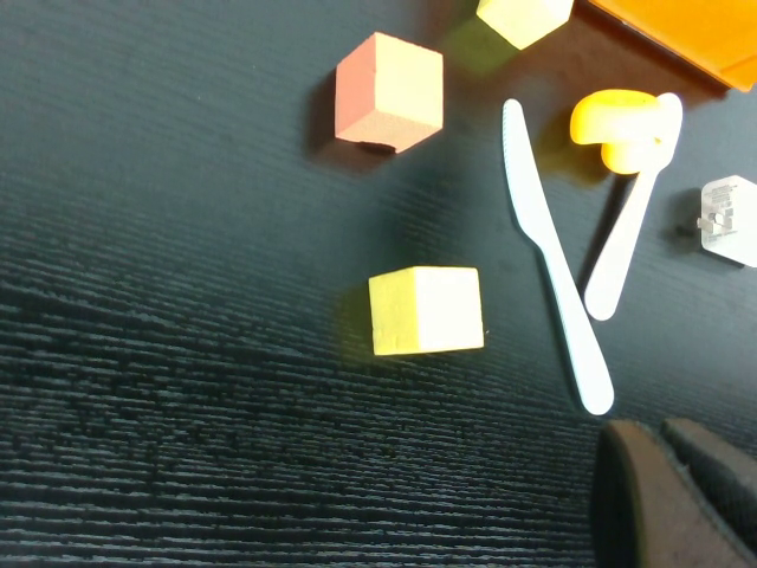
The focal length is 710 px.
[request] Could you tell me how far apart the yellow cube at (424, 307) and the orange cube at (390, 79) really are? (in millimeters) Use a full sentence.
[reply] The yellow cube at (424, 307) and the orange cube at (390, 79) sit about 103 millimeters from each other.
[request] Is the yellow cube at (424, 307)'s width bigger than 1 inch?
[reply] Yep.
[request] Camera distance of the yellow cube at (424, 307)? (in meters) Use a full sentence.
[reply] Looking through the camera, the yellow cube at (424, 307) is about 0.312 meters away.
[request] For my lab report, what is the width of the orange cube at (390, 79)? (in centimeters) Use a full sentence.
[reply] The breadth of the orange cube at (390, 79) is about 5.1 centimeters.
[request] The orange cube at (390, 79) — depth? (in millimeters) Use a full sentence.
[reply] The distance from the camera to the orange cube at (390, 79) is 321 millimeters.
